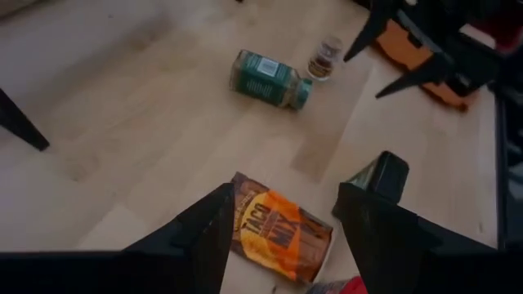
1. What up/down adjustment of the end effector, in its own frame, centers it on the orange taco packet seen at 282,238, in centimetres? Use signs: + is down.
11.8
2. how much further does the gripper need to advance to be level with the orange taco packet seen at 282,238
Report lengths in centimetres.
12.2
